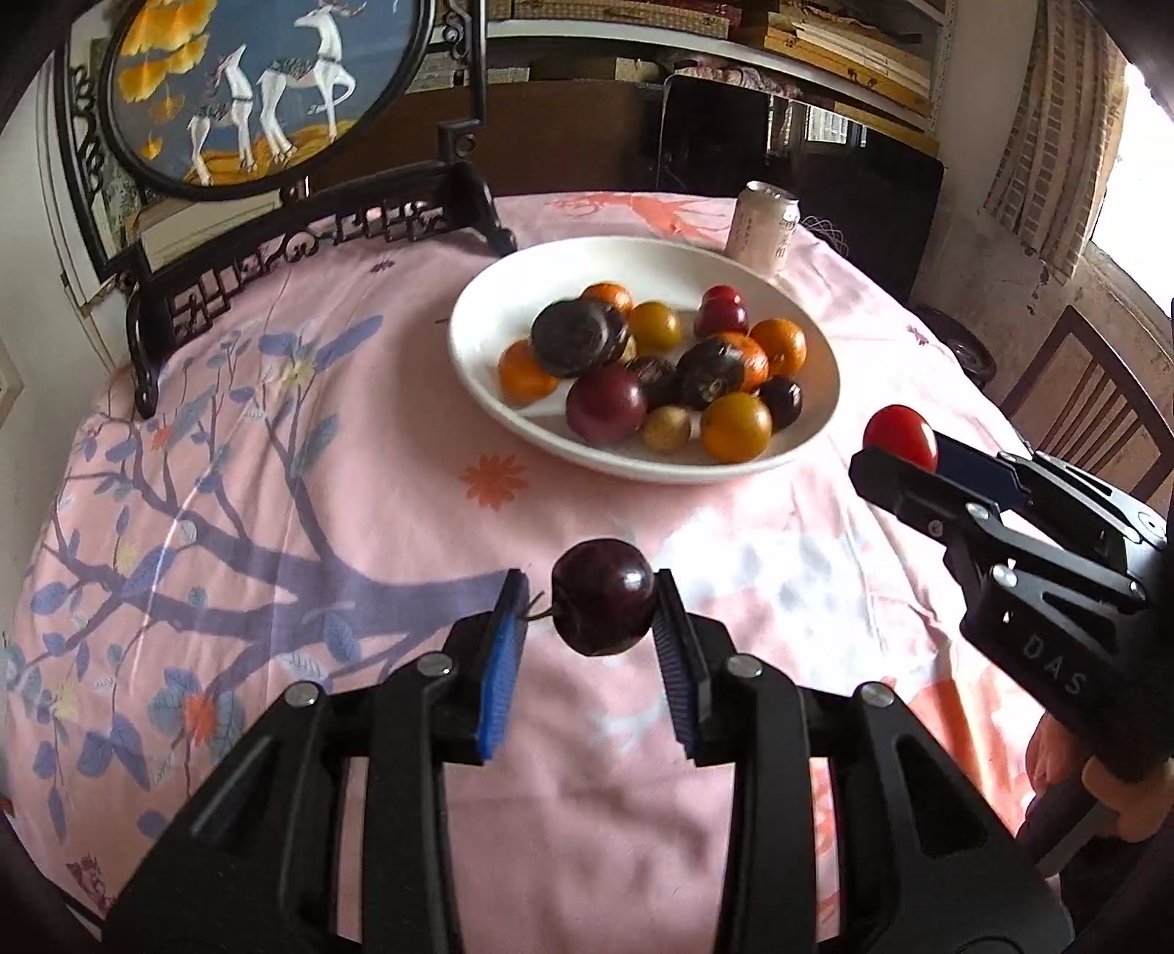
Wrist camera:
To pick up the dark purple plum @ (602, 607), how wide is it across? 1.0 in
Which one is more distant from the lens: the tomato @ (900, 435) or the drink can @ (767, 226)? The drink can
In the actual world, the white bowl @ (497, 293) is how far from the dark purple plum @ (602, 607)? 10.3 in
